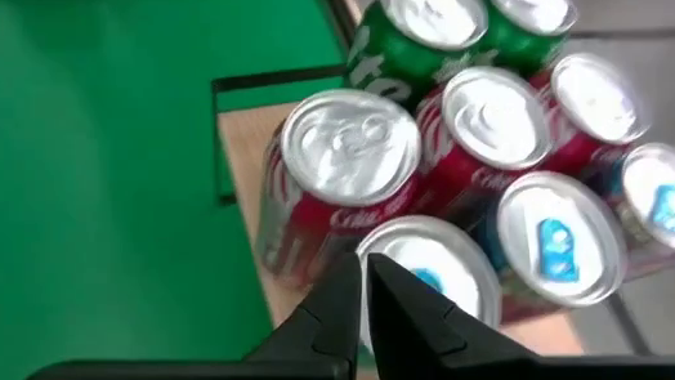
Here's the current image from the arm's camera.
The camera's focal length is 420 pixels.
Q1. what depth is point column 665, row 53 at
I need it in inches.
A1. Close to 86.2 inches.

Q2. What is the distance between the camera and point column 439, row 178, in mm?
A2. I'd estimate 191 millimetres.

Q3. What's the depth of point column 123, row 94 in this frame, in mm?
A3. Looks like 457 millimetres.

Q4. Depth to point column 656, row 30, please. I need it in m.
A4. The camera is 2.270 metres from point column 656, row 30.

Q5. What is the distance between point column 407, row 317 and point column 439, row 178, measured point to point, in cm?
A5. roughly 12.9 centimetres

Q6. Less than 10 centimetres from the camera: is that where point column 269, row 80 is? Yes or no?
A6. no

